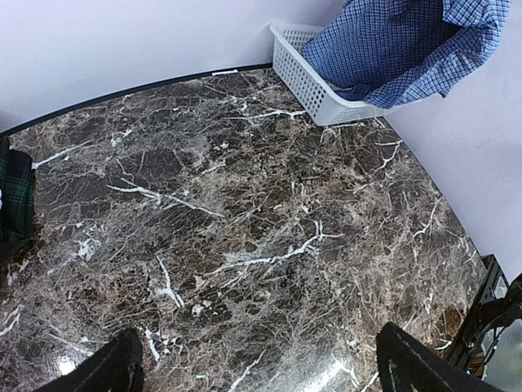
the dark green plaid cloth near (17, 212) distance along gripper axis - 0.17 metres
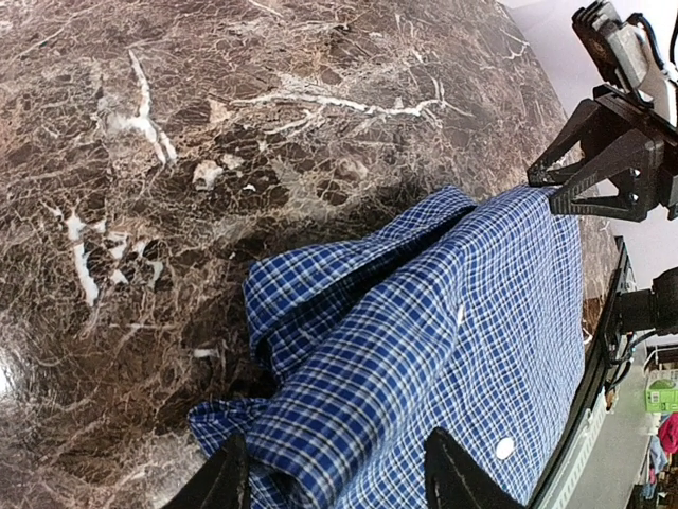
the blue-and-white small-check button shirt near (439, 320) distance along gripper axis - 0.06 metres
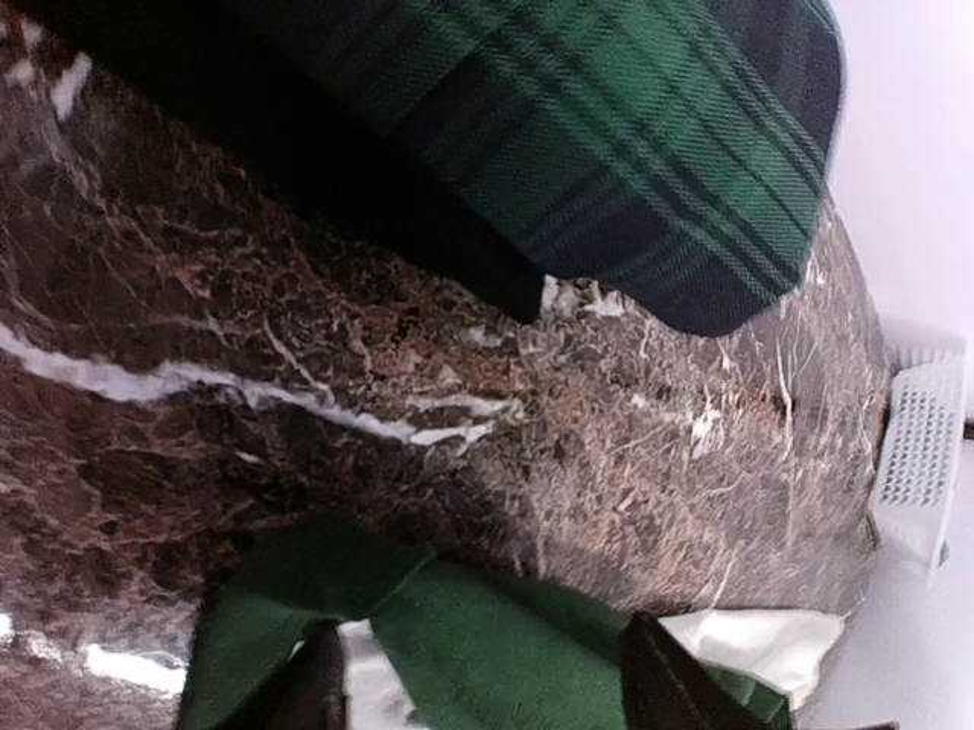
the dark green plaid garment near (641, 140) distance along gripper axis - 0.03 metres
